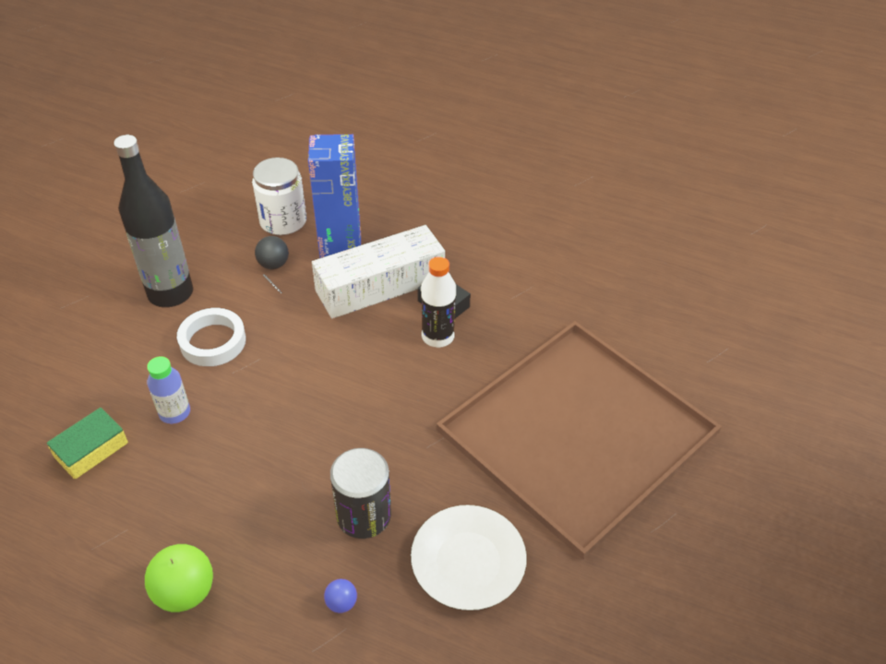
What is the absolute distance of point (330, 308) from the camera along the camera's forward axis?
1445mm

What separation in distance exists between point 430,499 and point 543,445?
0.18 metres

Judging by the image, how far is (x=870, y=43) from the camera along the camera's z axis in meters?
2.07

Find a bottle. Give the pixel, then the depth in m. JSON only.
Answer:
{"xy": [437, 304], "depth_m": 1.354}

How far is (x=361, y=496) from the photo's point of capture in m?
1.11

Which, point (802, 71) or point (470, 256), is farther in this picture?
point (802, 71)

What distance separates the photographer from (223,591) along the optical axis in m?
1.14

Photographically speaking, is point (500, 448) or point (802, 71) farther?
point (802, 71)

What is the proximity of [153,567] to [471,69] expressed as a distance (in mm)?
1300

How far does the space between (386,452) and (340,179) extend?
44.0 centimetres

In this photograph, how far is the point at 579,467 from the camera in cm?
127.2

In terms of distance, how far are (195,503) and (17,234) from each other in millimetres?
685

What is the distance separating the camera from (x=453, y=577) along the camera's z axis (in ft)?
3.79

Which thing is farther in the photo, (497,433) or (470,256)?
(470,256)

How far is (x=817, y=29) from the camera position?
2106 mm

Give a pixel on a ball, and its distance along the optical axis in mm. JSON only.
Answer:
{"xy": [271, 253], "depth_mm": 1498}

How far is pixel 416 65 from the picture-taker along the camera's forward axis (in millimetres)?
1982

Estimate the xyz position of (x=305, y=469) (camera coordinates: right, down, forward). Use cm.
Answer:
(-19.4, 19.4, 126.7)

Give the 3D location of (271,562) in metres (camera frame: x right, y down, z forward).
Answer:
(-0.223, 0.299, 1.170)
